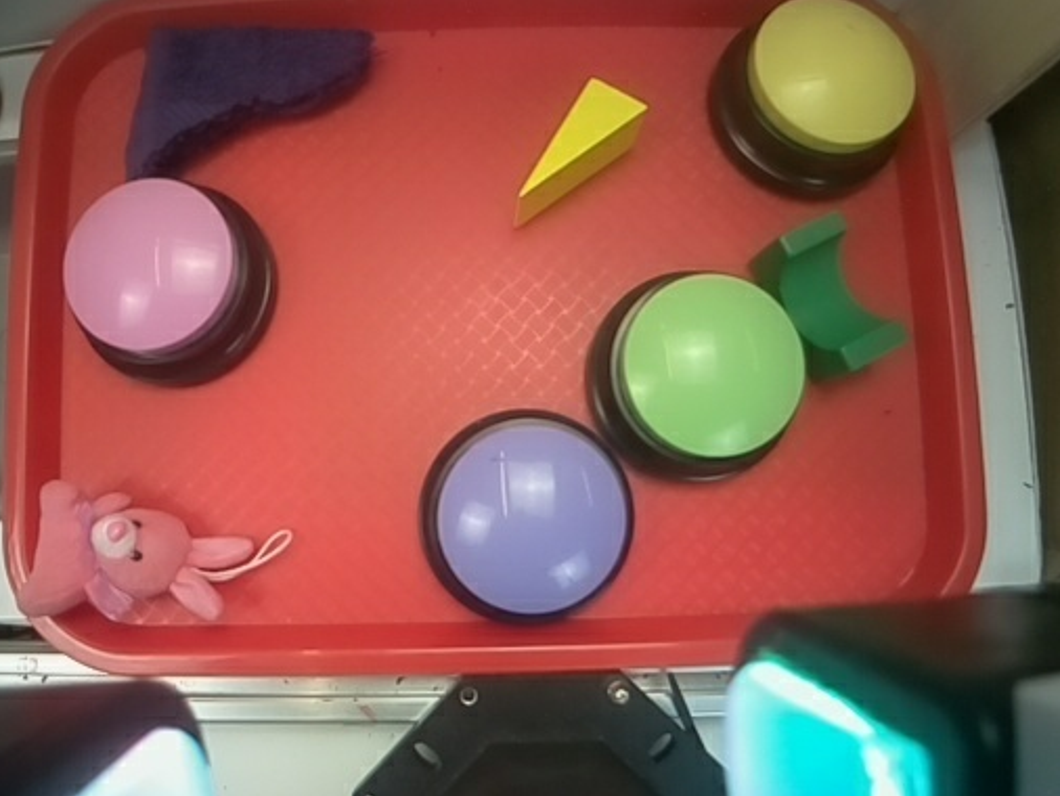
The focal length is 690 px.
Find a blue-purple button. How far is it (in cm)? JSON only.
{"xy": [528, 514], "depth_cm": 25.5}
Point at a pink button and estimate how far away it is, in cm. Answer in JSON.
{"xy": [160, 273], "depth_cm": 26.5}
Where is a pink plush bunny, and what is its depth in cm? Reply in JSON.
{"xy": [124, 556], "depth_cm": 26.0}
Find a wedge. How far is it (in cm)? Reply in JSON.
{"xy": [583, 147], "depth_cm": 27.7}
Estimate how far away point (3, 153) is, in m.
0.307
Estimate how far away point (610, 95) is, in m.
0.276
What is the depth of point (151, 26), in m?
0.298
